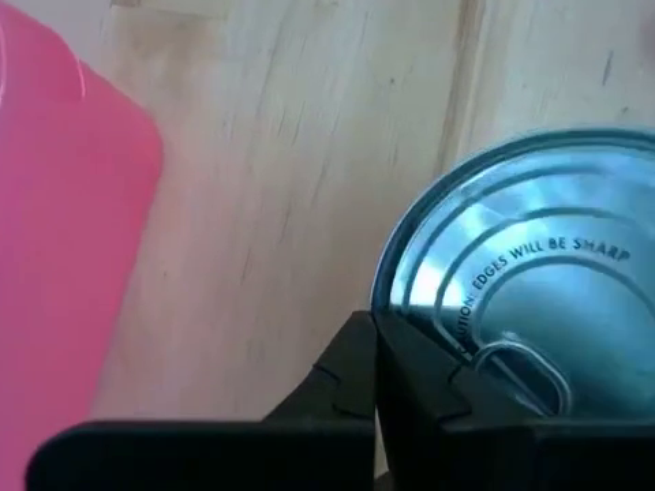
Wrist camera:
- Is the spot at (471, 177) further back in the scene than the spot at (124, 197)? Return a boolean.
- false
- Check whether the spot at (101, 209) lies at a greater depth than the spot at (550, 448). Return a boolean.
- true
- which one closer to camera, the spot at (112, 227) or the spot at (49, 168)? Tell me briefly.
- Looks like the spot at (49, 168).
